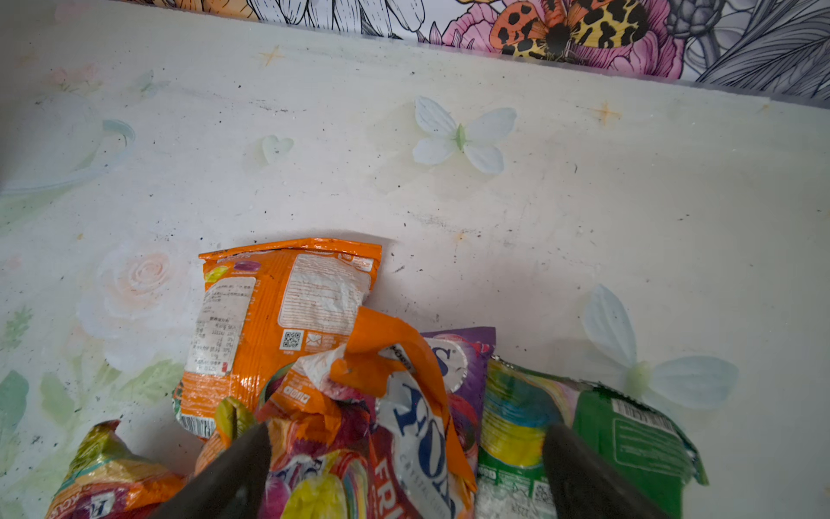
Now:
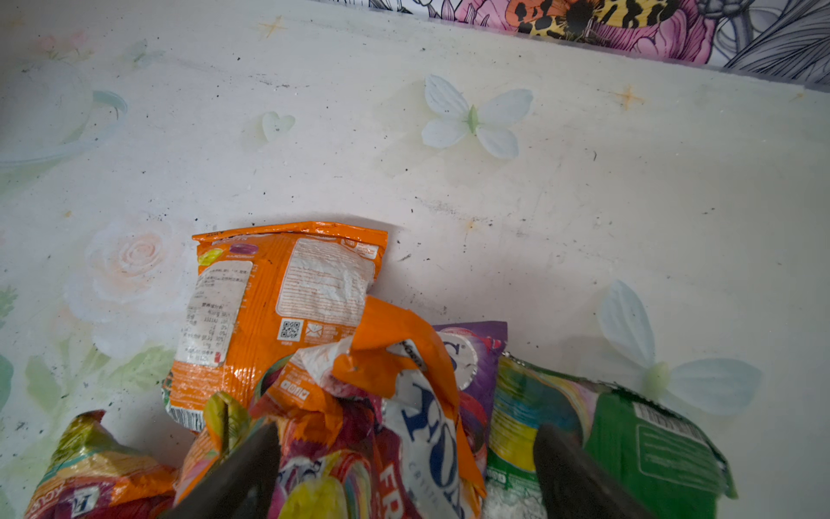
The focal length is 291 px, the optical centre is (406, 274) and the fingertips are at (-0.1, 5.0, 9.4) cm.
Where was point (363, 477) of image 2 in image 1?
[360, 473]
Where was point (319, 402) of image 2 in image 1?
[319, 405]
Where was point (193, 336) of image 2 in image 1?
[202, 348]
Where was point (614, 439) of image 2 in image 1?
[593, 432]
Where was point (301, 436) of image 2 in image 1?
[302, 436]
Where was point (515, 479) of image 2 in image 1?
[504, 475]
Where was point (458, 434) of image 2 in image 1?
[449, 433]
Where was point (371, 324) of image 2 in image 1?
[363, 331]
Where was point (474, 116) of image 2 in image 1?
[461, 134]
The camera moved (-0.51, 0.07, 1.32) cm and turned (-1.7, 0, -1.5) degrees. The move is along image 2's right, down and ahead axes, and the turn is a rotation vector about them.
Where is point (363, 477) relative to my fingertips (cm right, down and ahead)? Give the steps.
In image 1: (360, 473)
Lens distortion: small
Without the rotation = (360, 473) rotated by (1.7, 0, 1.5) degrees = (356, 459)
Disparity in y = 459 − 477 = -18 px
Pixels from centre = 459 − 274 = 185 px
Depth = (focal length × move down − pixels from centre × move ahead) ÷ disparity = (291 × 0.07 − 185 × 1.32) ÷ (-18) = (20.37 − 244.2) ÷ (-18) = -223.83 ÷ (-18) = 12.4 cm
Right of the camera ≈ -1.8 cm
Down from the camera ≈ 8.0 cm
Offset = (right, down, depth) − fingertips = (-1.8, 8.0, 12.4) − (-0.1, 5.0, 9.4) = (-1.7, 3.0, 3.0) cm
Between the fingers? no
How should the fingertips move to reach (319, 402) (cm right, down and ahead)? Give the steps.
In image 1: (319, 405)
Lens distortion: small
Without the rotation = (319, 405) rotated by (1.7, 0, 1.5) degrees = (317, 392)
Disparity in y = 392 − 402 = -10 px
Pixels from centre = 392 − 274 = 118 px
Depth = (focal length × move down − pixels from centre × move ahead) ÷ disparity = (291 × 0.07 − 118 × 1.32) ÷ (-10) = (20.37 − 155.76) ÷ (-10) = -135.39 ÷ (-10) = 13.5 cm
Right of the camera ≈ -4.1 cm
Down from the camera ≈ 5.6 cm
Offset = (right, down, depth) − fingertips = (-4.1, 5.6, 13.5) − (-0.1, 5.0, 9.4) = (-4.0, 0.6, 4.1) cm
Between the fingers? no
